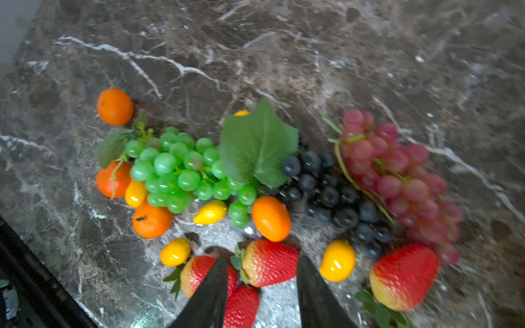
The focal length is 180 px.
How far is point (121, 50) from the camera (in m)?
0.274
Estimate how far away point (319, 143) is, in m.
0.206
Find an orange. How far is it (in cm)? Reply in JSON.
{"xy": [113, 104], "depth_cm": 23.3}
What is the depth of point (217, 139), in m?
0.231
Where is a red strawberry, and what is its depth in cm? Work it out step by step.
Pixel: (403, 274)
Edges: (385, 305), (421, 244)
Size in the image = √((421 − 385)² + (305 − 244)²) = 71 px
Actual size ≈ 5.9 cm
Depth = focal length × actual size ÷ size in the image = 180 × 5.9 ÷ 71 = 15.0 cm
